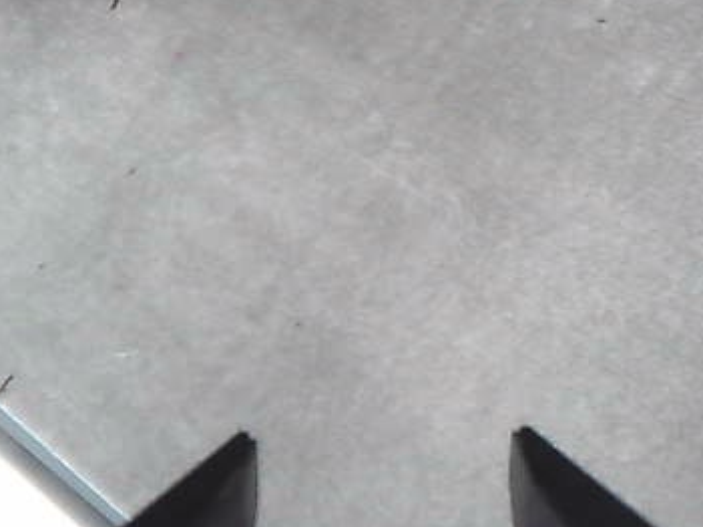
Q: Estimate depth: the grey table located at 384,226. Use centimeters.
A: Estimated at 30.5 cm.
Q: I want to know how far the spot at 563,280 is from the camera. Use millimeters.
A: Approximately 280 mm.
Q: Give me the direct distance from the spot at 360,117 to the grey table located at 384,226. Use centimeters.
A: I'd say 4.2 cm.
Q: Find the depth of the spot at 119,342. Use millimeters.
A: Estimated at 329 mm.
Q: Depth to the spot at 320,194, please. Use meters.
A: I'd say 0.316 m.
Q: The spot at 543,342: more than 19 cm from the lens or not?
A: Yes
